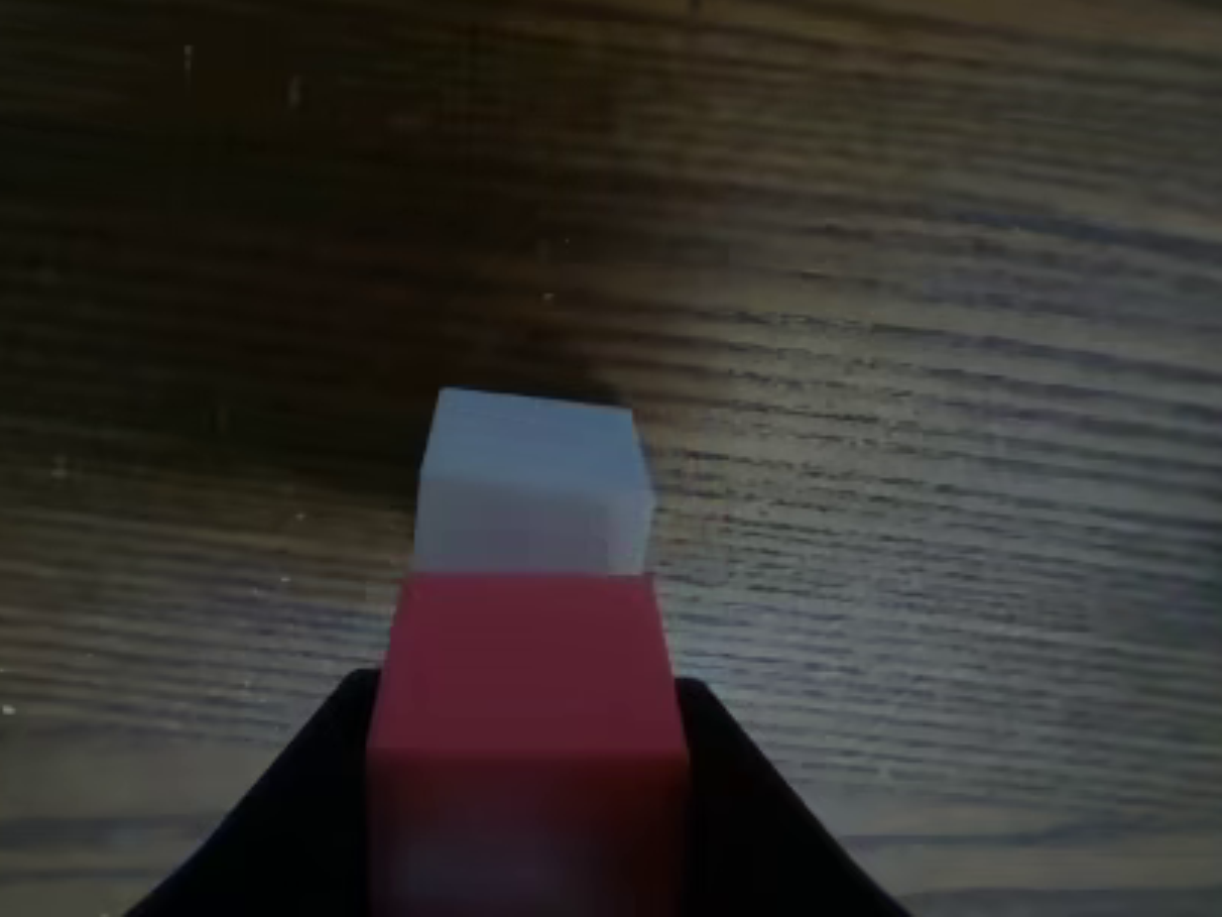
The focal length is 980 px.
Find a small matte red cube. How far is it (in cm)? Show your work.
Position in the image: (524, 739)
Opposite edges: (370, 746), (685, 746)
Apparent size = 685 - 370 = 315 px
Real size ≈ 2.6 cm
Depth = focal length × real size / apparent size = 980 × 2.6 / 315 = 8.1 cm
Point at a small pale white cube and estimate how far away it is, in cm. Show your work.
Position in the image: (539, 497)
Opposite edges: (422, 478), (651, 496)
Apparent size = √((651 - 422)² + (496 - 478)²) = 230 px
Real size ≈ 2.6 cm
Depth = focal length × real size / apparent size = 980 × 2.6 / 230 = 11.1 cm
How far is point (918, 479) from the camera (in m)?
0.135
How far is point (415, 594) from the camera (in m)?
0.099
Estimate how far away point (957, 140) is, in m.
0.120
